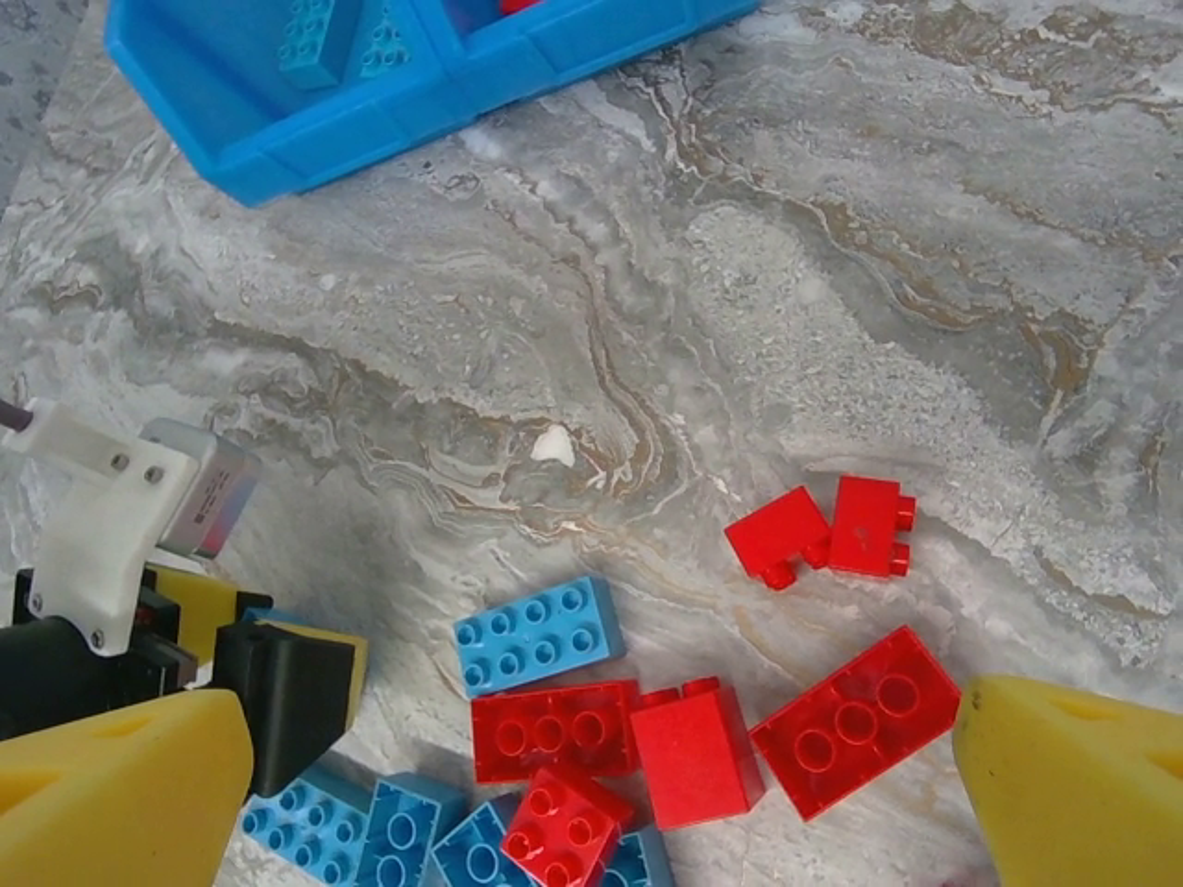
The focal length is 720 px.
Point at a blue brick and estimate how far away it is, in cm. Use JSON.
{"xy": [551, 632], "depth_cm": 28.0}
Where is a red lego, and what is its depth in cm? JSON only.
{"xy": [884, 703], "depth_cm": 23.0}
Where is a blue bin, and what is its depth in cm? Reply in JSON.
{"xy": [437, 72], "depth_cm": 33.1}
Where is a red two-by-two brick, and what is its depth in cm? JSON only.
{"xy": [568, 725], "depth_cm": 26.8}
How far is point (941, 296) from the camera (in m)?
0.274
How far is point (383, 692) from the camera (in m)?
0.323
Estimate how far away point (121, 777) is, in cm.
7.0
